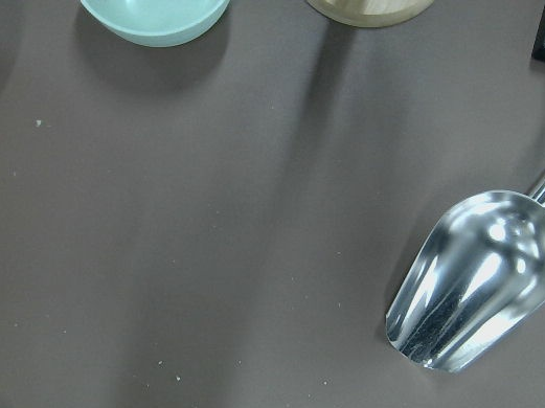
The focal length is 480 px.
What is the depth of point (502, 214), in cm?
36.6
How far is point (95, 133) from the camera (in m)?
0.413
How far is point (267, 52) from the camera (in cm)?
41.8
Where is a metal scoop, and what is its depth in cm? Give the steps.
Position in the image: (491, 262)
Opposite edges: (461, 202), (544, 301)
Span in the image = √((544 − 461)² + (301 − 202)²) = 129 px
Physical span ≈ 9.5 cm
Distance from the camera = focal length × physical span ÷ span in the image = 480 × 9.5 ÷ 129 = 35.3 cm
